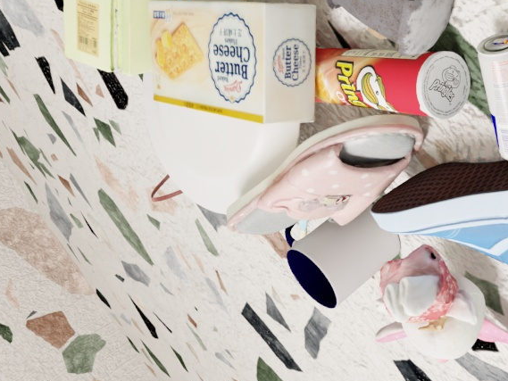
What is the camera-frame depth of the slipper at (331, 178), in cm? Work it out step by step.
Edge pixels: (260, 234), (398, 115)
Real size across the line of sight ≈ 17.4 cm
Size in the image = √((398 - 260)² + (234 - 115)²) = 182 px
Focal length ≈ 820 px
Distance from the camera = focal length × real size / size in the image = 820 × 17.4 / 182 = 78.4 cm
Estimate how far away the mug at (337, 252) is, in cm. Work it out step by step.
Edge pixels: (300, 285), (376, 222)
Real size across the line of sight ≈ 10.7 cm
Size in the image = √((376 - 300)² + (285 - 222)²) = 99 px
Distance from the camera = focal length × real size / size in the image = 820 × 10.7 / 99 = 88.6 cm
